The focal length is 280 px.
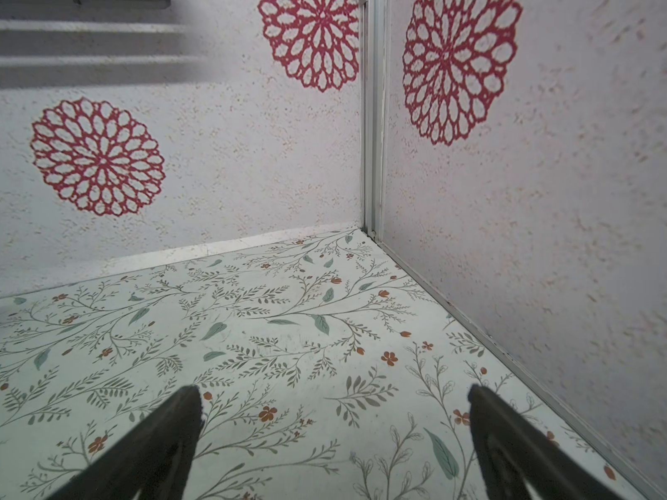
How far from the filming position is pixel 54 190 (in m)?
0.44

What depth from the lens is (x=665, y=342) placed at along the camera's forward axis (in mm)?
212

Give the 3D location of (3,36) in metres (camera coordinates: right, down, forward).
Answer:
(-0.429, -0.261, 0.363)

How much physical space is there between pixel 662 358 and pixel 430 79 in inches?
14.91

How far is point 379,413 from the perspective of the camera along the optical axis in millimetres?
246

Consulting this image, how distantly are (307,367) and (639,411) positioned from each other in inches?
11.39

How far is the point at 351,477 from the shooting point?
0.680 feet

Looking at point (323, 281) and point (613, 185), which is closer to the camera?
point (613, 185)

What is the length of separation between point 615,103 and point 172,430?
0.34m

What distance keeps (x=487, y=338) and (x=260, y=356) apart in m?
0.29

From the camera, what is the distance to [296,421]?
0.24m

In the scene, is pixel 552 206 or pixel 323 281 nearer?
pixel 552 206

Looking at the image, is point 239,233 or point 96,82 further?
point 239,233

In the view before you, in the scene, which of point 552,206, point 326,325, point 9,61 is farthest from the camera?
point 9,61

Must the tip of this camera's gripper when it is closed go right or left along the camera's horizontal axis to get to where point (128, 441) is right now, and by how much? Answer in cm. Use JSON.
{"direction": "left", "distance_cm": 4.9}

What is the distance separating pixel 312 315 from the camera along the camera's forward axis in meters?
0.36

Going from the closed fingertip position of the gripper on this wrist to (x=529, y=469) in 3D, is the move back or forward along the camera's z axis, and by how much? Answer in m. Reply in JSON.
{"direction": "back", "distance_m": 0.028}

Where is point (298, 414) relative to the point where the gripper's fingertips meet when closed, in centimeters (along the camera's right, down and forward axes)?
(-3.0, 8.7, 15.4)

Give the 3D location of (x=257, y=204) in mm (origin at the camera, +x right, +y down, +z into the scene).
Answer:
(-150, -85, 554)

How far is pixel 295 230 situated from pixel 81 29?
0.42 metres

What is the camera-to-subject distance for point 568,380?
0.29 metres

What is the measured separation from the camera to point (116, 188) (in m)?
0.47

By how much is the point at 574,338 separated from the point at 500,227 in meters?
0.13

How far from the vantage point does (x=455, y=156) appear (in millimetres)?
379

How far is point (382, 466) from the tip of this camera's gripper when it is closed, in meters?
0.16

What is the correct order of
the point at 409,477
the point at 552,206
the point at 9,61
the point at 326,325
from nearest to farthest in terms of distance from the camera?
the point at 409,477 < the point at 552,206 < the point at 326,325 < the point at 9,61

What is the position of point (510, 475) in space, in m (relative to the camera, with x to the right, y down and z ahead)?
(0.050, 0.059, 0.079)
